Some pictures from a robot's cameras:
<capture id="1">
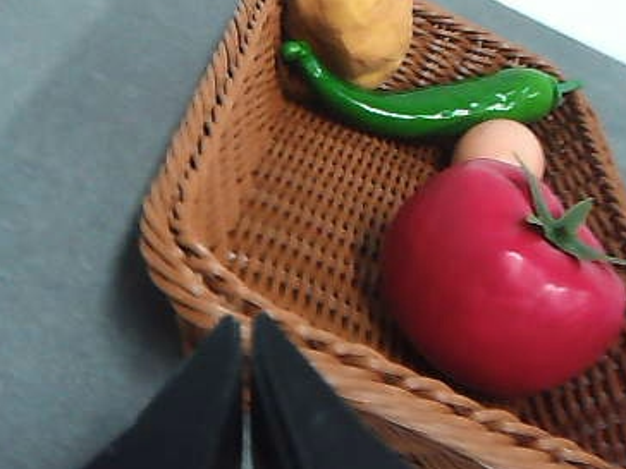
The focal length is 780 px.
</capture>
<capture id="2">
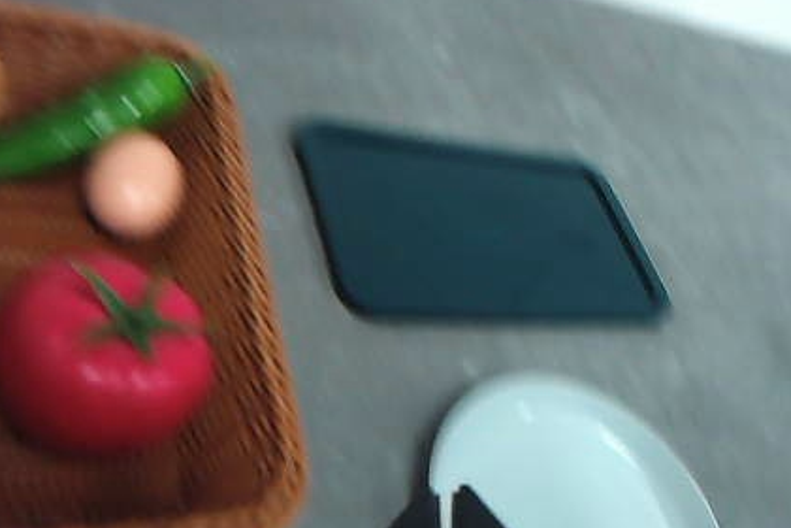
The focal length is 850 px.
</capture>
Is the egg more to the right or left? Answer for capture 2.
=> left
